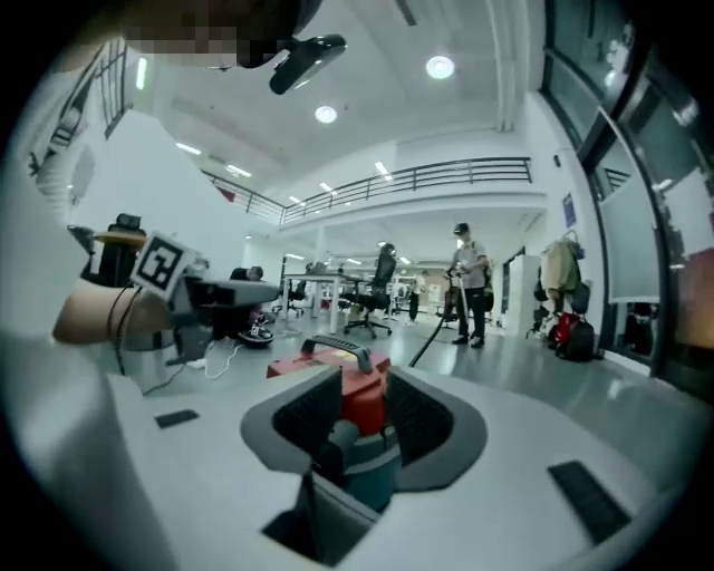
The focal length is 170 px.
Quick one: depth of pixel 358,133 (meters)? approximately 4.181 m
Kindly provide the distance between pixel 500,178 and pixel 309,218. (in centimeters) approximately 514.4 cm
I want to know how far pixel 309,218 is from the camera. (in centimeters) approximately 496.1 cm
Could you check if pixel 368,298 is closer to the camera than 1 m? no
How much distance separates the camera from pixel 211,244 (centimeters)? approximately 283.2 cm
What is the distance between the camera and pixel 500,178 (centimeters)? approximately 258.9 cm
